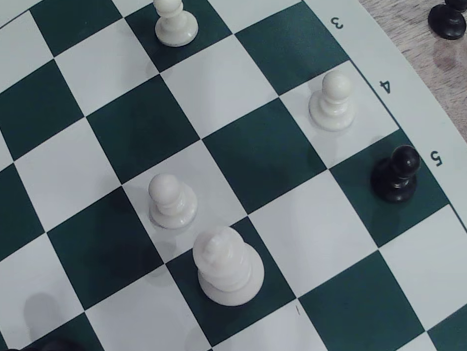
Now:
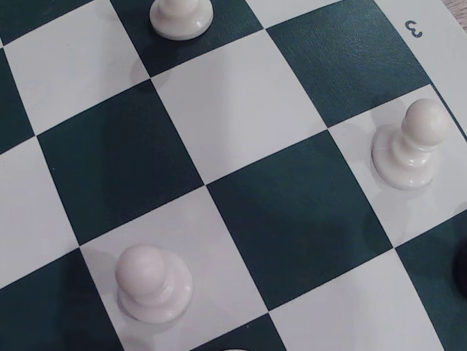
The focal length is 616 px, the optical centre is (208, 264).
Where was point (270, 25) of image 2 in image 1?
[237, 30]
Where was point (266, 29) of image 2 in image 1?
[234, 34]
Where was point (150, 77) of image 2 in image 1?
[159, 72]
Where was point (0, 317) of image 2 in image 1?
[69, 237]
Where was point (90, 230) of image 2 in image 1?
[127, 173]
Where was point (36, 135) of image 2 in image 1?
[85, 116]
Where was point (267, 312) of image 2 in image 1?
[247, 215]
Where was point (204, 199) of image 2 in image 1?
[201, 147]
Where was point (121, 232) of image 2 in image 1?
[148, 174]
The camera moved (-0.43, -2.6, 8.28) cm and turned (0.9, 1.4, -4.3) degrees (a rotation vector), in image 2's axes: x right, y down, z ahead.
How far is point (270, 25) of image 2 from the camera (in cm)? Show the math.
Same point in image 1: (237, 30)
Lens distortion: too large to triangulate
Depth ≈ 16.7 cm
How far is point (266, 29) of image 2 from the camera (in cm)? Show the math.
Same point in image 1: (234, 34)
Lens distortion: too large to triangulate
Depth ≈ 16.7 cm
